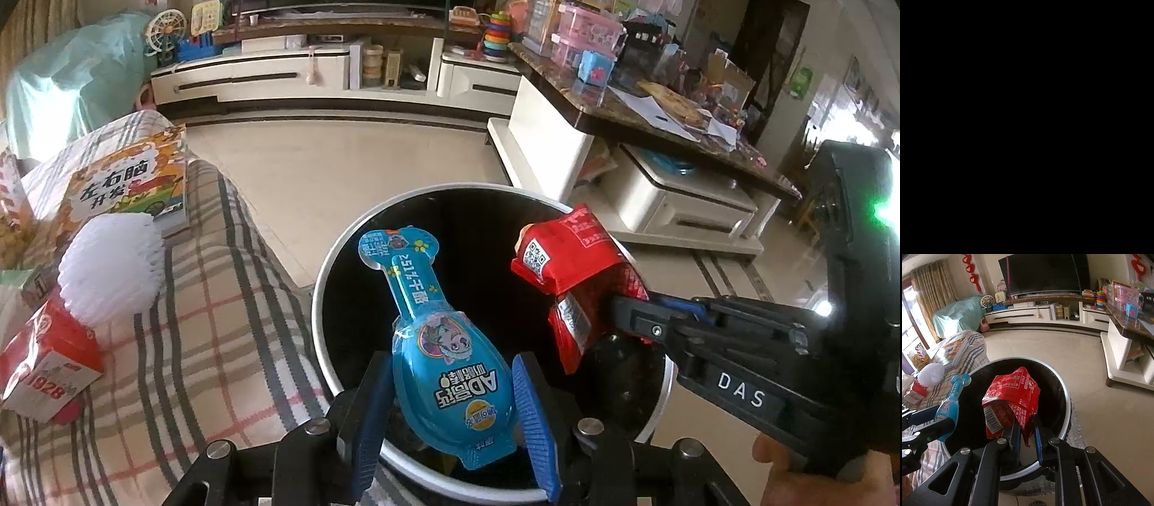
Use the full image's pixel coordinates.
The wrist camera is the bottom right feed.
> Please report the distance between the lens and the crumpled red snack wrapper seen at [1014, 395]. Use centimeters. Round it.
Roughly 10cm from the viewpoint.
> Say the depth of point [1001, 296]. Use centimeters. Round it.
Point [1001, 296] sits about 149cm away.
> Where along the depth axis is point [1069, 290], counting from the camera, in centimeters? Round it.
Roughly 108cm from the viewpoint.
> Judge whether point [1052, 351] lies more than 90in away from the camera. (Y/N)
N
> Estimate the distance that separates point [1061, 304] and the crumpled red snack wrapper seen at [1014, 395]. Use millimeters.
Around 1580mm.
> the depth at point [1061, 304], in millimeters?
1261mm, roughly.
